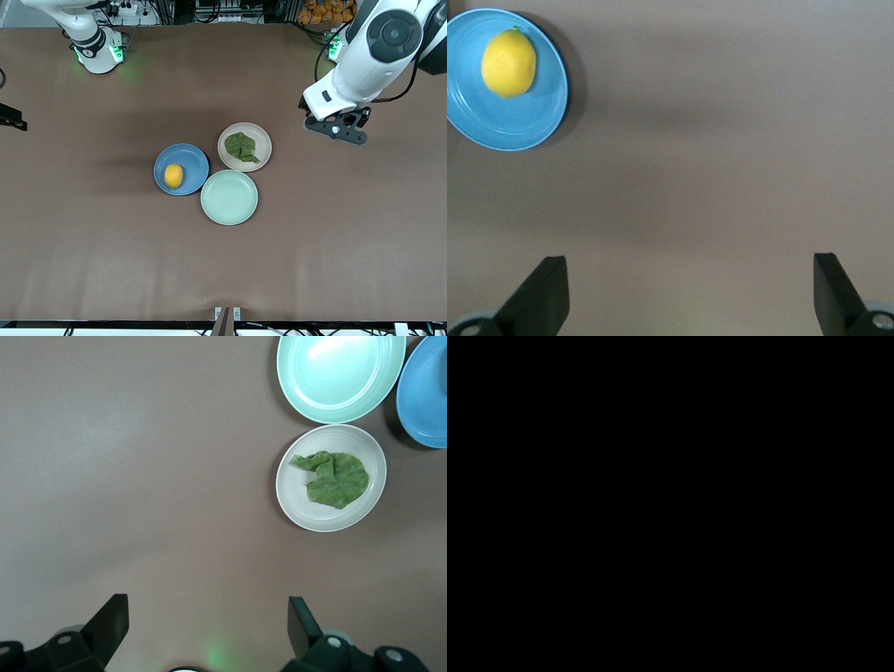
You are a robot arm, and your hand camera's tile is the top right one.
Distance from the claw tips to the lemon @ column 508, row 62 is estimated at 44.8 cm.
